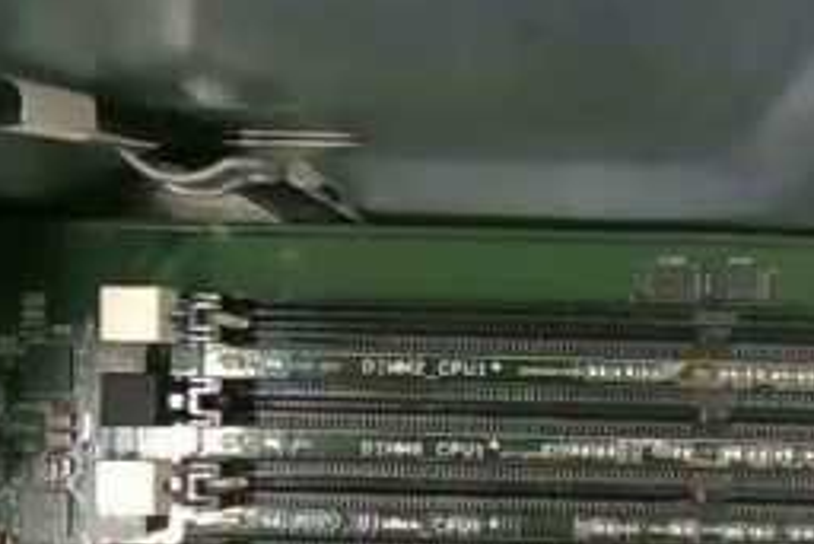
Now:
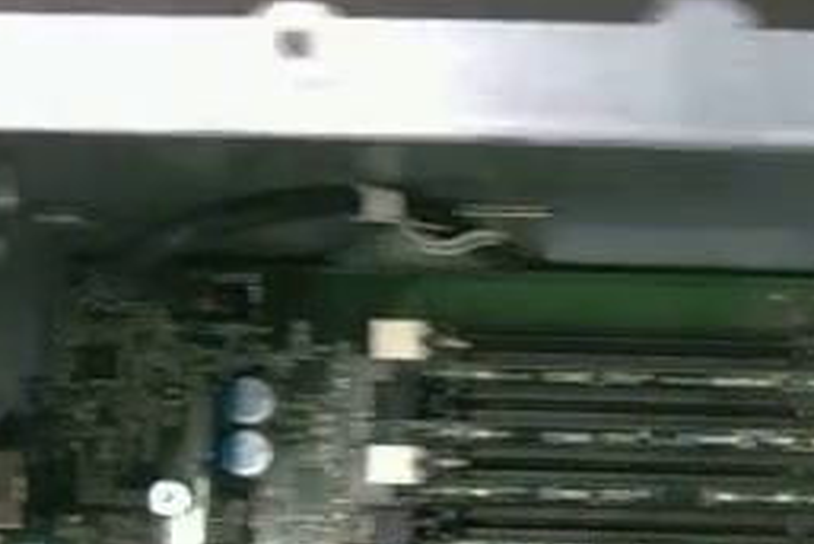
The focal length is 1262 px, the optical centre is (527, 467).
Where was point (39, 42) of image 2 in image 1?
out of view
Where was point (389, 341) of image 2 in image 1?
[123, 317]
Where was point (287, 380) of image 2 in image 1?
[14, 372]
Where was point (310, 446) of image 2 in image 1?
[46, 461]
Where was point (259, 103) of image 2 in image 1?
out of view
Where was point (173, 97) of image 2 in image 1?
out of view
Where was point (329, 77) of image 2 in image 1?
out of view
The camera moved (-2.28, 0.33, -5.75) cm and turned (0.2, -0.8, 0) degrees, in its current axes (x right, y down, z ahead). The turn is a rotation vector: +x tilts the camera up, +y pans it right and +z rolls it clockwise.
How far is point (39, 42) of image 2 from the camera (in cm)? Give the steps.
Same point in image 1: out of view, so can't triangulate
Depth by eye ≈ 7.2 cm
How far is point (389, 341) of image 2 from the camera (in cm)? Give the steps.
Same point in image 1: (123, 317)
Lens distortion: small
Corrected for the turn = (123, 317) rotated by (-0.2, 0.8, 0) degrees = (143, 322)
Shift in x = 143 − 389 = -246 px
Pixels from centre = 143 − 527 = -384 px
Depth = (focal length × move right − pixels from centre × move ahead) / shift = (1262 × (-2.28) − (-384) × (-5.75)) / (-246) = (-2877.36 − 2208) / (-246) = -5085.36 / (-246) = 20.7 cm
